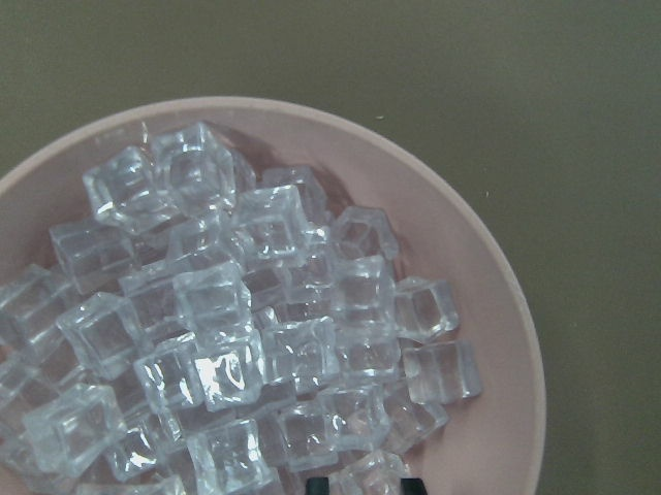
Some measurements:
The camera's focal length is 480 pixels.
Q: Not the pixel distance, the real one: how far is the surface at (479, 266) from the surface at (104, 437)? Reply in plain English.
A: 149 millimetres or so.
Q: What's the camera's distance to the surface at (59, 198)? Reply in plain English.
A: Depth: 162 millimetres.
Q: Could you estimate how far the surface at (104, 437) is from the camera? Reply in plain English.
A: Close to 177 millimetres.
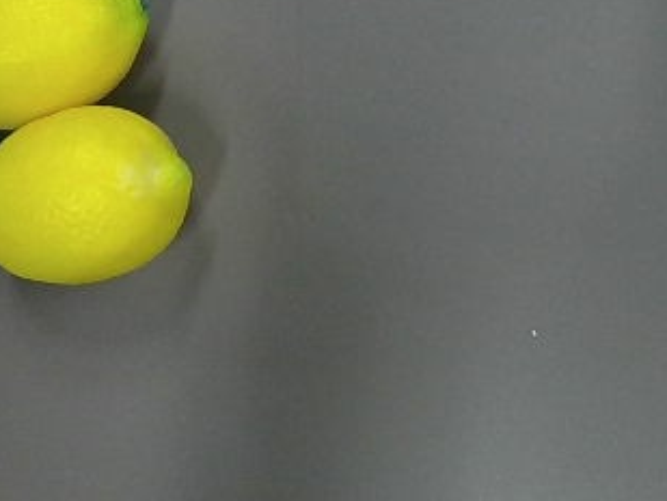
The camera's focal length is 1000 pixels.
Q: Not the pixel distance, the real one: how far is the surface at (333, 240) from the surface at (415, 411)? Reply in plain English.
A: 75 millimetres or so.
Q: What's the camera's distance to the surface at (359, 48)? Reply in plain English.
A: Depth: 404 millimetres.
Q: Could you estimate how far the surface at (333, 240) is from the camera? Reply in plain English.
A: Close to 404 millimetres.
